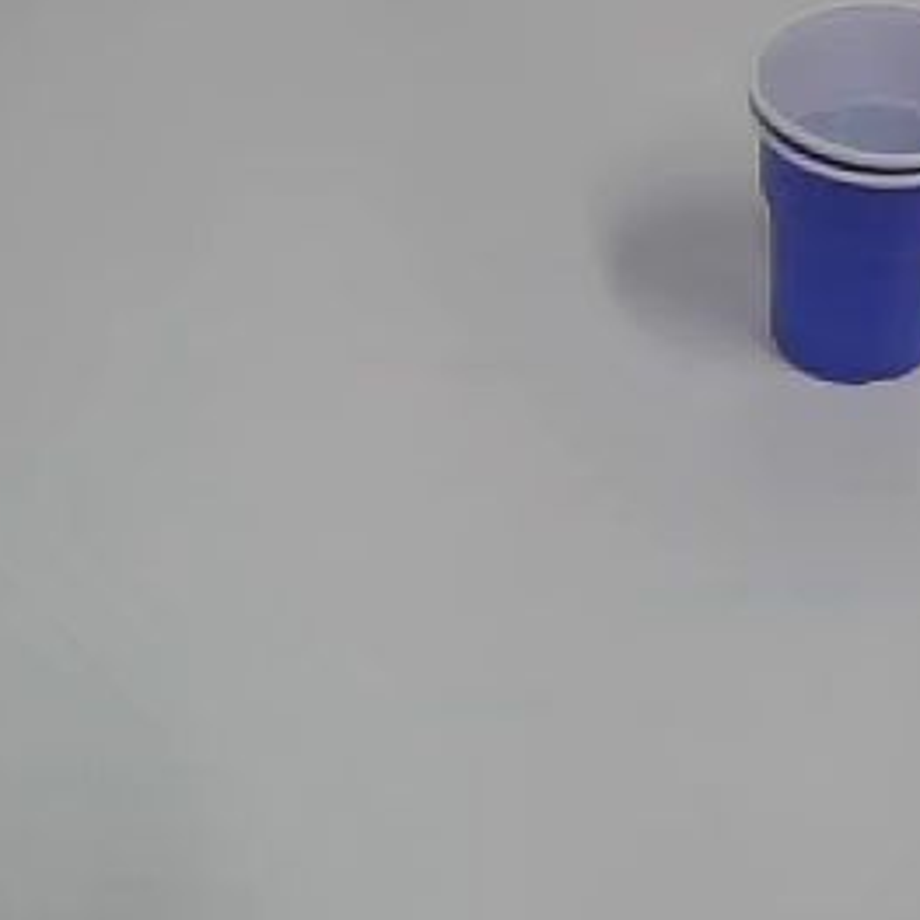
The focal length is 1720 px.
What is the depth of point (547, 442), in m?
0.488
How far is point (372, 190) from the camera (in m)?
0.561
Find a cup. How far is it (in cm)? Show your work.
Position in the image: (879, 194)
Edge pixels: (791, 363), (912, 9)
Span in pixels = sqrt((912 - 791)^2 + (363 - 9)^2) = 374 px
Physical span: about 10.2 cm
Distance = focal length * physical span / span in pixels = 1720 * 10.2 / 374 = 46.9 cm
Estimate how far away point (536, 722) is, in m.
0.427
